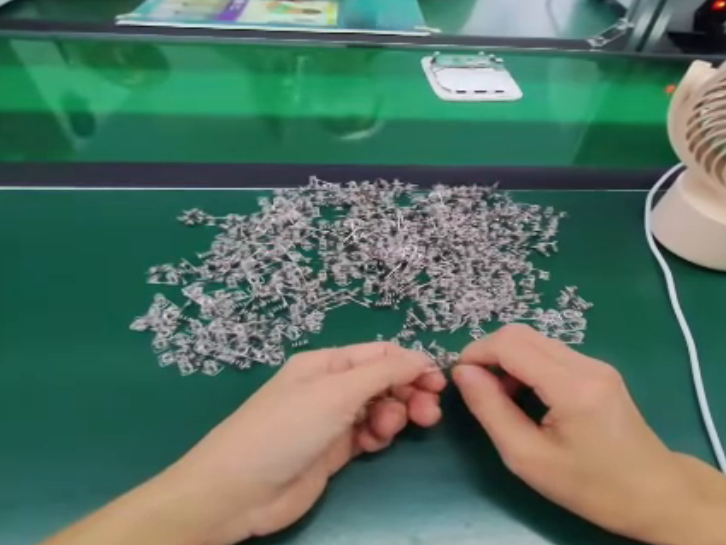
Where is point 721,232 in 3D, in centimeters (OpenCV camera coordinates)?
(22.6, -3.4, 32.0)

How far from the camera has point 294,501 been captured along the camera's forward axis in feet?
0.74

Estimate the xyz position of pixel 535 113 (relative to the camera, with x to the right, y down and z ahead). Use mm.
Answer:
(359, -436, 1053)

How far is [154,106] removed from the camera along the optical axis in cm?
95.8

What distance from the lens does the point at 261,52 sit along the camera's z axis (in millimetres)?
886

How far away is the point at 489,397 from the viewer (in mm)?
235

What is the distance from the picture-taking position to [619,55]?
632 millimetres

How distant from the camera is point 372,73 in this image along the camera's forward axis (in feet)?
3.78

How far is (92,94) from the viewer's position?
0.87 metres

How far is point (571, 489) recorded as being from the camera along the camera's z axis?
0.21 metres

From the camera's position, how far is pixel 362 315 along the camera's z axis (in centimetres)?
32.1

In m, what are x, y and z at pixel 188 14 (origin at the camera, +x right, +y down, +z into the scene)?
(-0.220, -0.441, 0.681)
